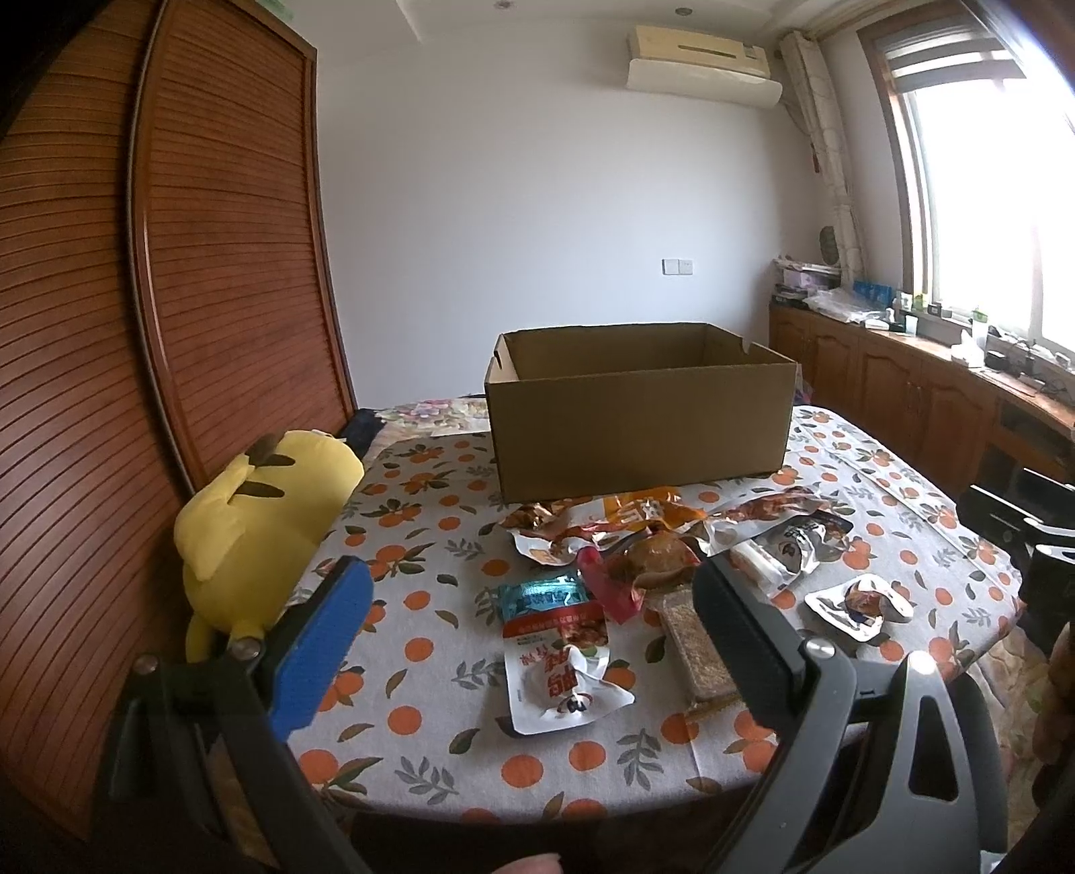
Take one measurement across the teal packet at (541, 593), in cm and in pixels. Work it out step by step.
Actual span ≈ 6.1 cm
Edge pixels: (499, 604), (583, 583)
Span in pixels = √((583 - 499)² + (604 - 583)²) = 87 px
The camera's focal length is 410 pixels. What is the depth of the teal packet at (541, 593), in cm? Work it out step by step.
Distance = focal length · actual span / span in pixels = 410 · 6.1 / 87 = 28.7 cm
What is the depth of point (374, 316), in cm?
205.5
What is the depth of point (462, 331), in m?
2.110
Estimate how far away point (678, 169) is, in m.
1.729
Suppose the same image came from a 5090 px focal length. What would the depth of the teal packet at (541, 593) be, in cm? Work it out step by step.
Distance = focal length · actual span / span in pixels = 5090 · 6.1 / 87 = 356.9 cm
